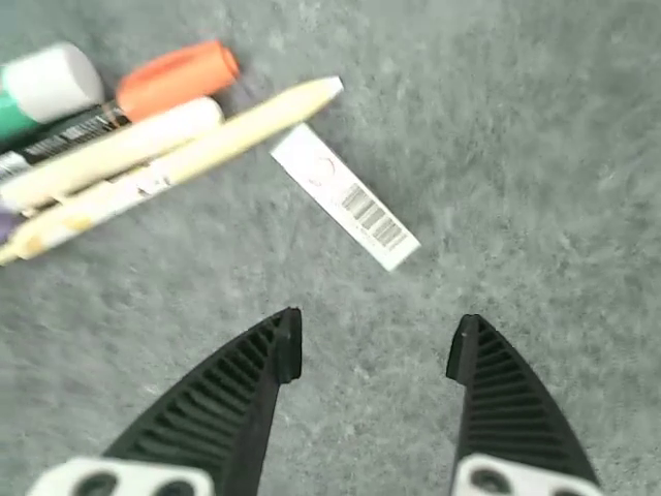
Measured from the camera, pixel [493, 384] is 10 cm away.
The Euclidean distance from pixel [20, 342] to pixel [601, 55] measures 24 cm.
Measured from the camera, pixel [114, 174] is 16 cm away.
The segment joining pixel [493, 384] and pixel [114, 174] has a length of 14 cm.
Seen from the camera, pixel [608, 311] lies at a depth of 18 cm.
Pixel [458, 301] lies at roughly 18 cm from the camera.
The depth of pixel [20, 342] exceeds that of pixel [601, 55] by 3 cm.
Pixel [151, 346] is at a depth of 19 cm.
